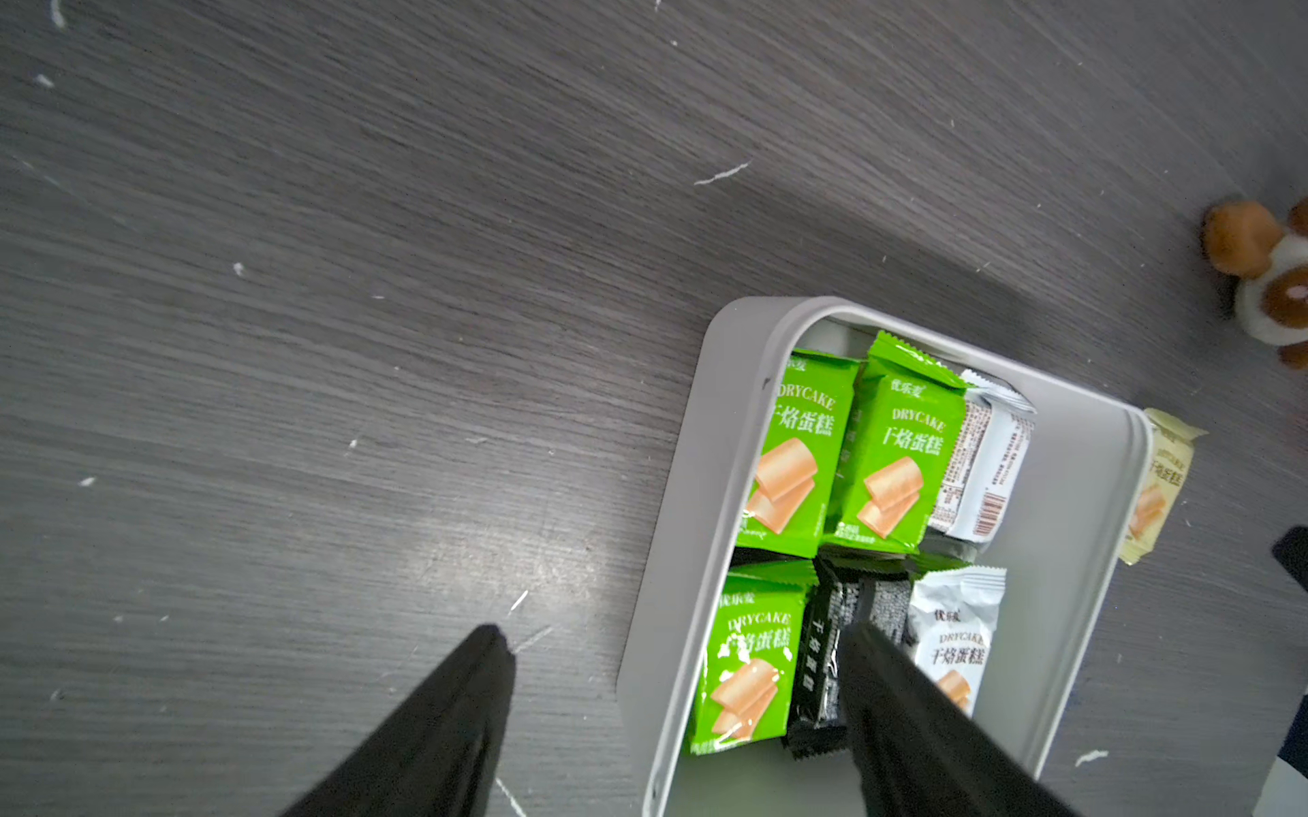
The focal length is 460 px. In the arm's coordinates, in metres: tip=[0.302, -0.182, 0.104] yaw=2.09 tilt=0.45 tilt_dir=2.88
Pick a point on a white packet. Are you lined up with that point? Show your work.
White packet: at (956, 600)
Spot straight below the gripper: (585, 498)
Error right in the image ≈ 0.160 m
Error up in the image ≈ -0.052 m
Image right, in the arm's axes = (cos(yaw), sin(yaw)) = (cos(2.09), sin(2.09)) = (-0.496, 0.868)
Image up, in the arm's axes = (-sin(yaw), cos(yaw)) = (-0.868, -0.496)
Move = error right · image right + error up · image up = 0.160 · (-0.496, 0.868) + (-0.052) · (-0.868, -0.496) = (-0.034, 0.165) m
Target = tip + move = (0.302, -0.182) + (-0.034, 0.165) = (0.268, -0.017) m
Length of the move = √((-0.034)² + 0.165²) = 0.168 m
Lined up (within 0.02 m)? 0.168 ≥ 0.02, so no
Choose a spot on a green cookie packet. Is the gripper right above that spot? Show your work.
Green cookie packet: at (910, 410)
Spot straight below the gripper: (585, 498)
Error right in the image ≈ 0.122 m
Error up in the image ≈ 0.032 m
Image right, in the arm's axes = (cos(yaw), sin(yaw)) = (cos(2.09), sin(2.09)) = (-0.496, 0.868)
Image up, in the arm's axes = (-sin(yaw), cos(yaw)) = (-0.868, -0.496)
Move = error right · image right + error up · image up = 0.122 · (-0.496, 0.868) + 0.032 · (-0.868, -0.496) = (-0.088, 0.090) m
Target = tip + move = (0.302, -0.182) + (-0.088, 0.090) = (0.214, -0.092) m
Length of the move = √((-0.088)² + 0.090²) = 0.126 m
Lined up (within 0.02 m)? 0.126 ≥ 0.02, so no
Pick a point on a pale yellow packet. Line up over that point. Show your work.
Pale yellow packet: at (1174, 432)
Spot straight below the gripper: (585, 498)
Error right in the image ≈ 0.340 m
Error up in the image ≈ 0.004 m
Image right, in the arm's axes = (cos(yaw), sin(yaw)) = (cos(2.09), sin(2.09)) = (-0.496, 0.868)
Image up, in the arm's axes = (-sin(yaw), cos(yaw)) = (-0.868, -0.496)
Move = error right · image right + error up · image up = 0.340 · (-0.496, 0.868) + 0.004 · (-0.868, -0.496) = (-0.172, 0.293) m
Target = tip + move = (0.302, -0.182) + (-0.172, 0.293) = (0.130, 0.111) m
Length of the move = √((-0.172)² + 0.293²) = 0.340 m
Lined up before the move (within 0.02 m)? 0.340 ≥ 0.02, so no
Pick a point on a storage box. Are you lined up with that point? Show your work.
Storage box: at (1087, 457)
Spot straight below the gripper: (585, 498)
Error right in the image ≈ 0.220 m
Error up in the image ≈ 0.007 m
Image right, in the arm's axes = (cos(yaw), sin(yaw)) = (cos(2.09), sin(2.09)) = (-0.496, 0.868)
Image up, in the arm's axes = (-sin(yaw), cos(yaw)) = (-0.868, -0.496)
Move = error right · image right + error up · image up = 0.220 · (-0.496, 0.868) + 0.007 · (-0.868, -0.496) = (-0.115, 0.187) m
Target = tip + move = (0.302, -0.182) + (-0.115, 0.187) = (0.187, 0.005) m
Length of the move = √((-0.115)² + 0.187²) = 0.220 m
Lined up (within 0.02 m)? 0.220 ≥ 0.02, so no
